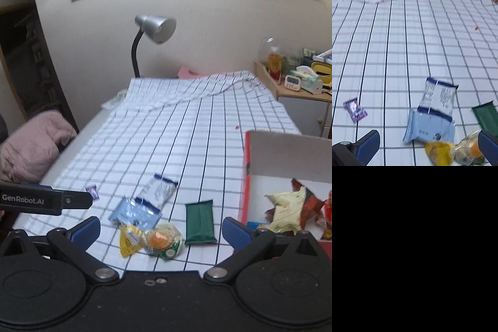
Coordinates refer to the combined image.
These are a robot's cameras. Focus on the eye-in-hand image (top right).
How far away does the checked tablecloth seen at (394, 48) sit from the point where this was shot? Answer in centimetres. Digits only.
Answer: 44.2
Straight-line distance, the checked tablecloth seen at (394, 48) to point (351, 154)? Answer in centimetres. Digits only.
Answer: 37.7
the camera and point (451, 26) more than 100 cm apart? Reply YES or NO.
Answer: NO
Is point (378, 163) or point (351, 154) the nearer one?
Answer: point (351, 154)
Please compare point (395, 93) and point (361, 126) and say which is nearer to the camera.
Answer: point (361, 126)
How far off is point (369, 52) from whoever took this picture? Answer in centimetres. Digits only.
Answer: 42.4
